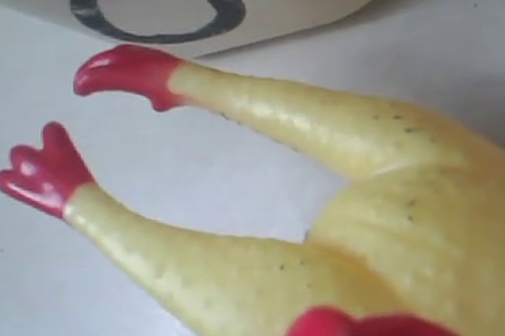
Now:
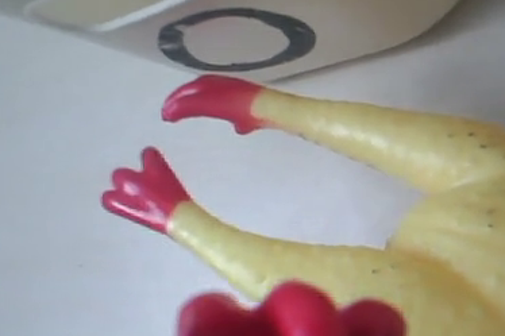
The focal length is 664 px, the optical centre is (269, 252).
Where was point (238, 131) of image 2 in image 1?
[155, 108]
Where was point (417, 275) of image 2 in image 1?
[329, 272]
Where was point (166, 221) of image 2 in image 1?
[64, 206]
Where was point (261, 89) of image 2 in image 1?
[180, 62]
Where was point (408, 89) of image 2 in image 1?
[344, 70]
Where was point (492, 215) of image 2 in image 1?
[412, 206]
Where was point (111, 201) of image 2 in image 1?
[6, 182]
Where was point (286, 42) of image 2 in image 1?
[214, 13]
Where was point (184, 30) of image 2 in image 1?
out of view
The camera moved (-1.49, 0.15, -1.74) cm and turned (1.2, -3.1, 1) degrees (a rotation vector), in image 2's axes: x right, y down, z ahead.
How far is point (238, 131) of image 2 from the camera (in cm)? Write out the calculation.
Same point in image 1: (155, 108)
Lens distortion: small
With the camera's turn undone = (155, 108) rotated by (-1.2, 3.1, -1) degrees = (190, 125)
Disparity in x = 190 − 238 = -48 px
Pixels from centre = 190 − 269 = -79 px
Depth = (focal length × move right − pixels from centre × move ahead) / disparity = (664 × (-1.49) − (-79) × (-1.74)) / (-48) = (-989.36 − 137.46) / (-48) = -1126.82 / (-48) = 23.5 cm
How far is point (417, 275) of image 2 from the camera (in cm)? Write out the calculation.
Same point in image 1: (329, 272)
Lens distortion: small
With the camera's turn undone = (329, 272) rotated by (-1.2, 3.1, -1) degrees = (366, 285)
Disparity in x = 366 − 417 = -51 px
Pixels from centre = 366 − 269 = 97 px
Depth = (focal length × move right − pixels from centre × move ahead) / disparity = (664 × (-1.49) − 97 × (-1.74)) / (-51) = (-989.36 − (-168.78)) / (-51) = -820.58 / (-51) = 16.1 cm
